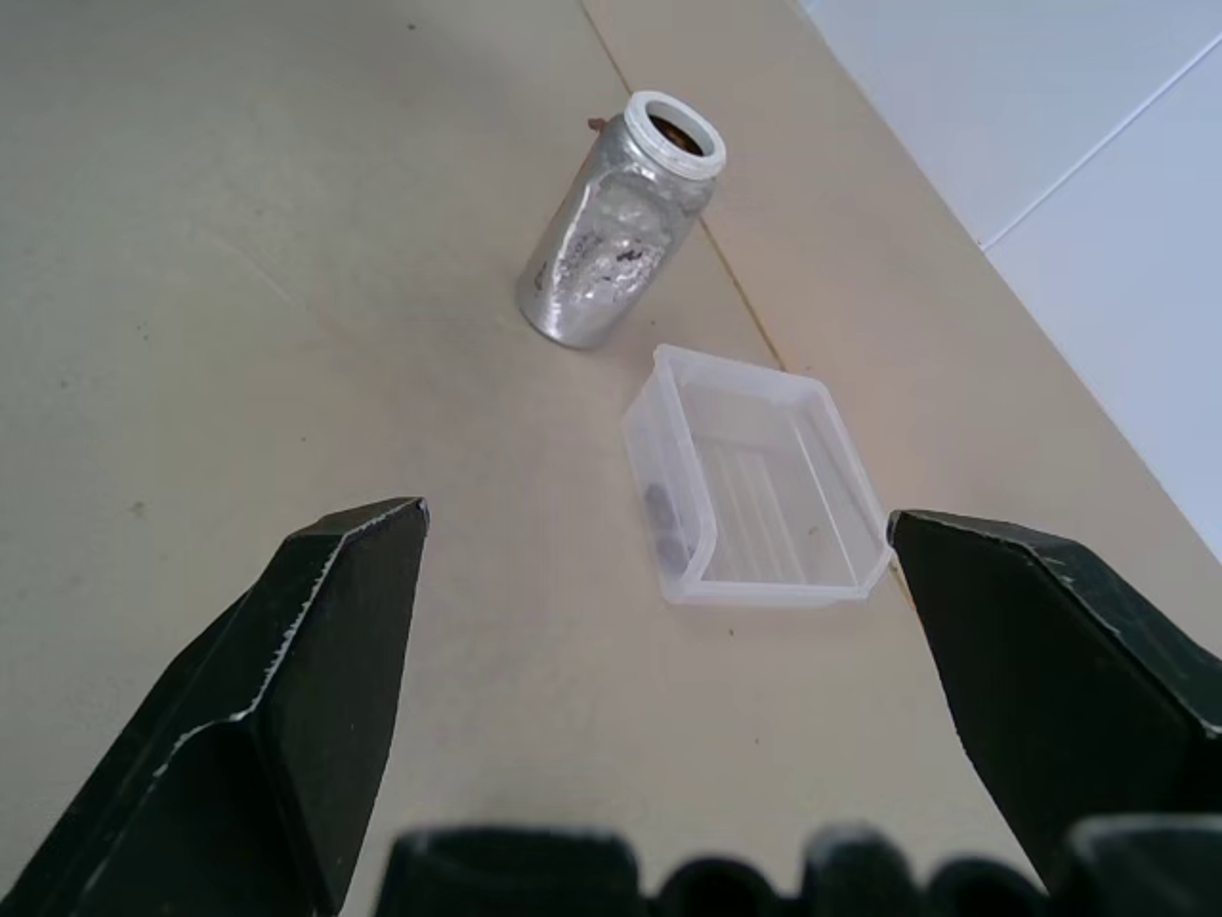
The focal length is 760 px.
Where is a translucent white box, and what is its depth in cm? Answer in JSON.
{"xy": [757, 495], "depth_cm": 35.2}
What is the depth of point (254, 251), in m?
0.292
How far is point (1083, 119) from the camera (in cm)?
65.5
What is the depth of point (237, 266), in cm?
28.3
